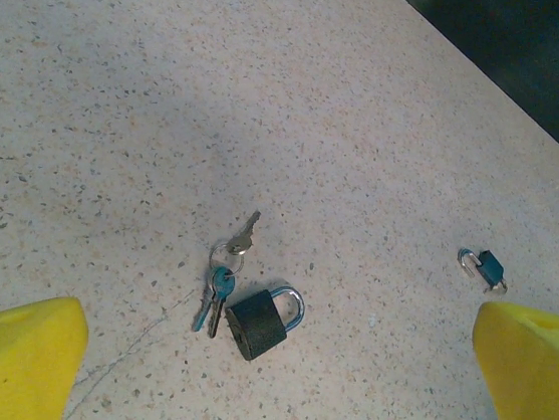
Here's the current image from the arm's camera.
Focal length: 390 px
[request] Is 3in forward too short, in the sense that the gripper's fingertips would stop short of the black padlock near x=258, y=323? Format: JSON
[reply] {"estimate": true}
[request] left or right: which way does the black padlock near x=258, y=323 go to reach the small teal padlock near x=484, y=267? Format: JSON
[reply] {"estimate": "right"}
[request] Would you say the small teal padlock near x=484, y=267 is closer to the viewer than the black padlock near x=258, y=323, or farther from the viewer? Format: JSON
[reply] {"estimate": "farther"}
